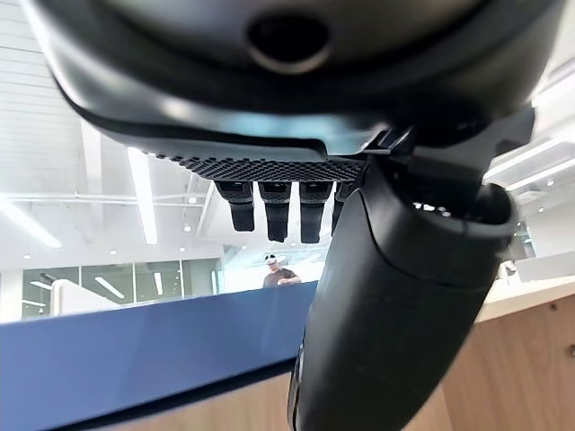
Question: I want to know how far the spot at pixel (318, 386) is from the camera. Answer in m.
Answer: Looks like 0.074 metres.

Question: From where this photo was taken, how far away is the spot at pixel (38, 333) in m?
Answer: Its depth is about 0.119 metres.

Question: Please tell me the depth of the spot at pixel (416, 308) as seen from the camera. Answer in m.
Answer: Around 0.057 metres.

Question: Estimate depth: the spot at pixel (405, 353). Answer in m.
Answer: 0.063 metres.

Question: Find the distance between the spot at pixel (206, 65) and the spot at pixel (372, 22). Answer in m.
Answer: Roughly 0.026 metres.

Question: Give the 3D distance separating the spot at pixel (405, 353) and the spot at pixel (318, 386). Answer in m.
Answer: I'd say 0.026 metres.

